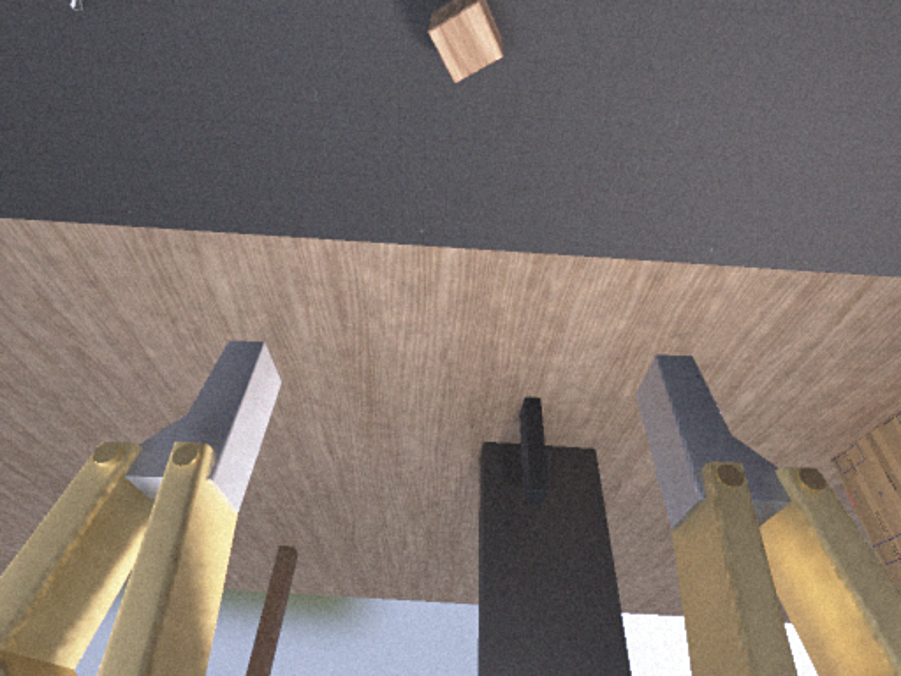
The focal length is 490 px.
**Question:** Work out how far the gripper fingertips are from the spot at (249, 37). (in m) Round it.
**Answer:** ~0.28 m

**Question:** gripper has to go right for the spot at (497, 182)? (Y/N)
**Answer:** Y

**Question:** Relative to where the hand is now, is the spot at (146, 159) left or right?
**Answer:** left

